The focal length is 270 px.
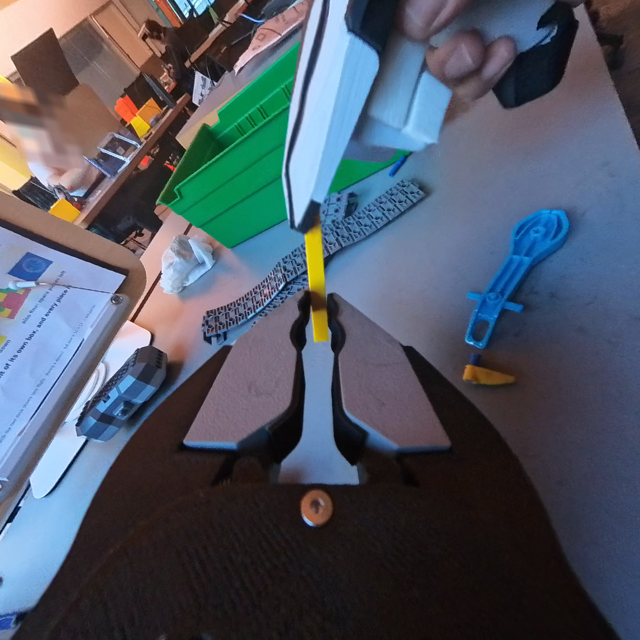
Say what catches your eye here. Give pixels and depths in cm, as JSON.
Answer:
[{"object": "green bin", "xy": [235, 166], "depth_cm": 28.3}, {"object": "thin yellow plastic strip", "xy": [316, 266], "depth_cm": 13.0}]

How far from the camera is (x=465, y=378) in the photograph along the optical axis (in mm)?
146

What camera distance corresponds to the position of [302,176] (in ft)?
0.369

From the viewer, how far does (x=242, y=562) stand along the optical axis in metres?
0.043

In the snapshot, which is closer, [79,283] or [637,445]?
[637,445]

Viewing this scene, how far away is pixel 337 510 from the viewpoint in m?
0.050

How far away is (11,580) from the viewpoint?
27.5cm

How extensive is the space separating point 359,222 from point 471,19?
0.148 metres

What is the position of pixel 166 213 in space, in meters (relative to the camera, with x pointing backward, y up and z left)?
(-2.924, 1.156, 1.675)

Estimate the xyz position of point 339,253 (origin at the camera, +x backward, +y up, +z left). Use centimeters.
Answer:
(-26.2, 6.4, -1.9)

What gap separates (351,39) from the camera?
8.4 cm

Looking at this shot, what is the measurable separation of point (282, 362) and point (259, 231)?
1.030 feet

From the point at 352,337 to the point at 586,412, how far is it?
11.5cm

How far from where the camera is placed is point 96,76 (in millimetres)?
4631

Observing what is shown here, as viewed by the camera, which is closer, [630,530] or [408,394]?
[408,394]

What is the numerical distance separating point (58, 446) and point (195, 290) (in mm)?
269

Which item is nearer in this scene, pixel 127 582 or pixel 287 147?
pixel 127 582

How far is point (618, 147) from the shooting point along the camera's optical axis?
17.0 cm
